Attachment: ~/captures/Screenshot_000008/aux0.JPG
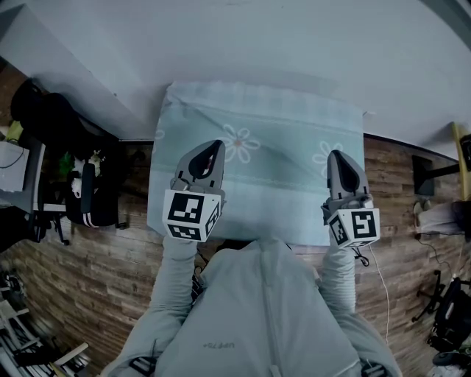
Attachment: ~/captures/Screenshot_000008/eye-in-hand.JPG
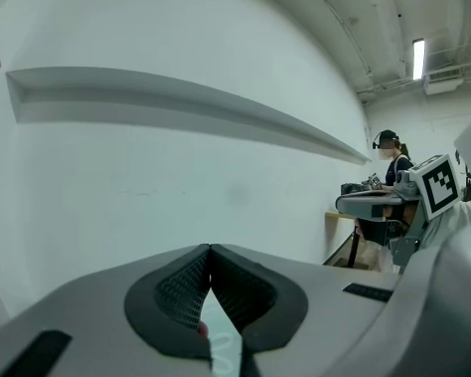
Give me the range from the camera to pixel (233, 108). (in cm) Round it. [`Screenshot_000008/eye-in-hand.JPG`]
Roughly 73 cm.
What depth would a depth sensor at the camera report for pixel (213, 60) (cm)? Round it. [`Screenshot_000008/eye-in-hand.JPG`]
Roughly 51 cm.
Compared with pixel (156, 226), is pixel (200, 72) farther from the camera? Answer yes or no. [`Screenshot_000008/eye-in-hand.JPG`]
No.
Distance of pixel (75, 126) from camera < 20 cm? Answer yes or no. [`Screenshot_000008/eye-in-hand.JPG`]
No.
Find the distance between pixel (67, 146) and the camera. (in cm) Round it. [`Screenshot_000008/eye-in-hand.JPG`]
Roughly 33 cm.
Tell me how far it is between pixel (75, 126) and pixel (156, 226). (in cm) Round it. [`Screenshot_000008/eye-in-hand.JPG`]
Roughly 53 cm.
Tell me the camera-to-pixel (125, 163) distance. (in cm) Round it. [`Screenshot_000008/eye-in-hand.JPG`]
Roughly 48 cm.
